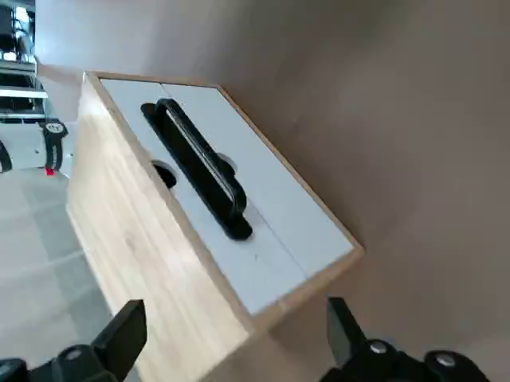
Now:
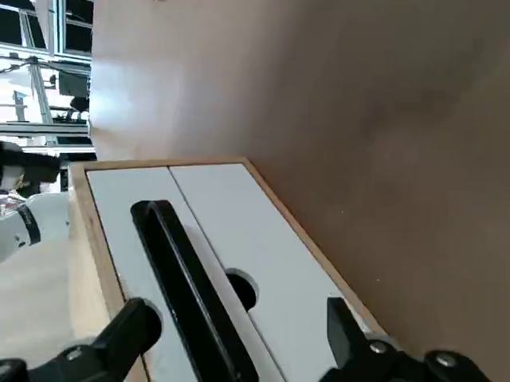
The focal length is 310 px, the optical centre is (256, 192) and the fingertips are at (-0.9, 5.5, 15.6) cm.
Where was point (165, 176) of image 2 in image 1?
[159, 89]
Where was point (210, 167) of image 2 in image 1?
[193, 88]
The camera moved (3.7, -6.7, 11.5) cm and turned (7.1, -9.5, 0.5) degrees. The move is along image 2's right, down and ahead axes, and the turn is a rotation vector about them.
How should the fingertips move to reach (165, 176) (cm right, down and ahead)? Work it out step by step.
Match in image 1: (159, 89)
Lens distortion: small
With the camera's turn undone = (159, 89) rotated by (-7.1, 9.5, -0.5) degrees = (215, 134)
Disparity in x = 215 - 165 = 50 px
Pixels from centre = 215 - 256 = -41 px
Depth = (focal length * move right - pixels from centre * move ahead) / disparity = (310 * 3.7 - (-41) * 11.5) / 50 = (1147 - (-471.5)) / 50 = 1618.5 / 50 = 32.4 cm
Right of the camera = (x - centre x) * depth / focal length = (165 - 256) * 32.4 / 310 = -9.5 cm
Down from the camera = (y - centre y) * depth / focal length = (176 - 192) * 32.4 / 310 = -1.7 cm
Offset = (right, down, depth) - fingertips = (-9.5, -1.7, 32.4) - (-0.9, 5.5, 15.6) = (-8.6, -7.2, 16.8) cm
Between the fingers? no
